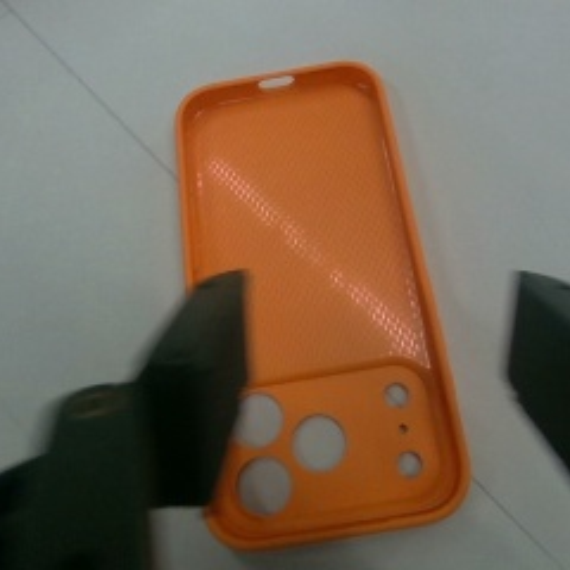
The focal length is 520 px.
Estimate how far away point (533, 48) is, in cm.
19.2
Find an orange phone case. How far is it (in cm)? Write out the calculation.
Pixel: (293, 181)
Edges: (270, 73), (345, 535)
Size in the image = √((345 - 270)² + (535 - 73)²) = 468 px
True size ≈ 15.8 cm
Depth = focal length × true size / size in the image = 520 × 15.8 / 468 = 17.6 cm
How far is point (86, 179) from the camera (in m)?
0.19
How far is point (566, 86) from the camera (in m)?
0.19
